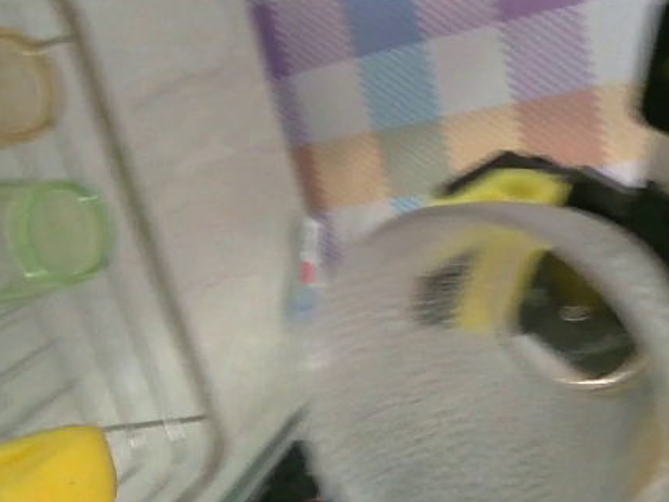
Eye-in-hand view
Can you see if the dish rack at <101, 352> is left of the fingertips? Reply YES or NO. YES.
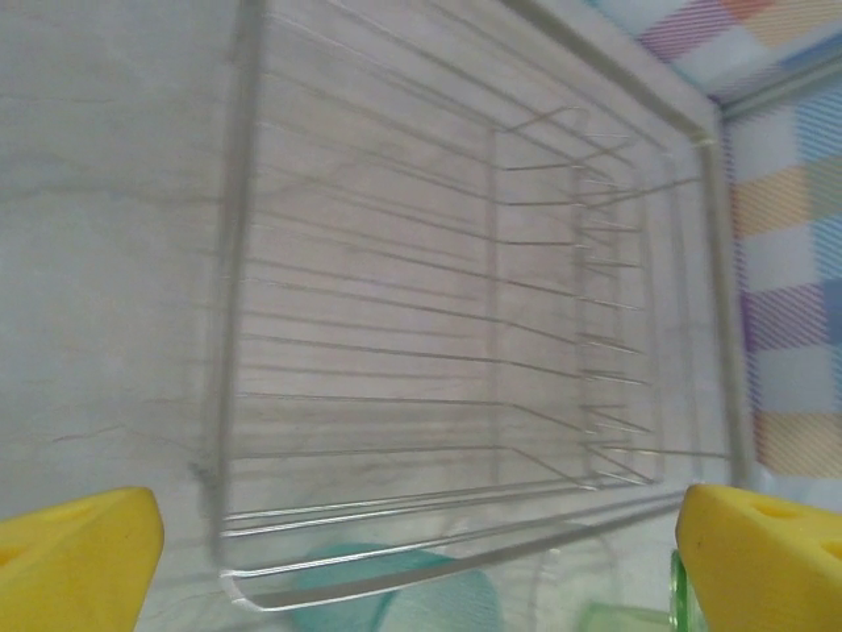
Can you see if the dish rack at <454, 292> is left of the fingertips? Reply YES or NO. NO.
